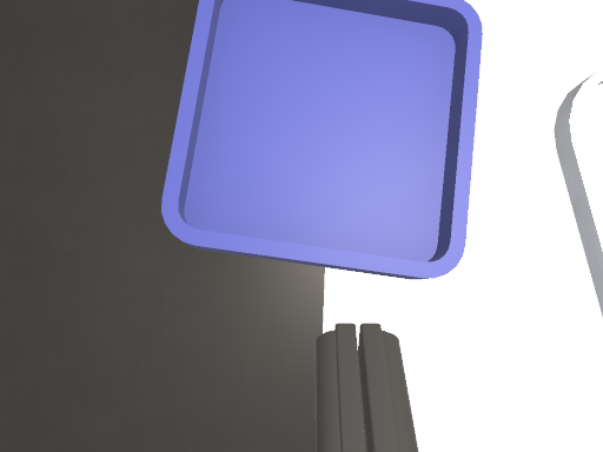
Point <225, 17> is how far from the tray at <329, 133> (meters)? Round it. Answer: It's about 0.08 m.
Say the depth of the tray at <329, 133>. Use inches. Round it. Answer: Roughly 9 in.
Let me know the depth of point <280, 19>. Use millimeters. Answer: Its depth is about 246 mm.
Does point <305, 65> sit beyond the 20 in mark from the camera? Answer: no
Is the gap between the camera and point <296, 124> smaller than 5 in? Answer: no
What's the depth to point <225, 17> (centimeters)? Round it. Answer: Looks like 24 cm.
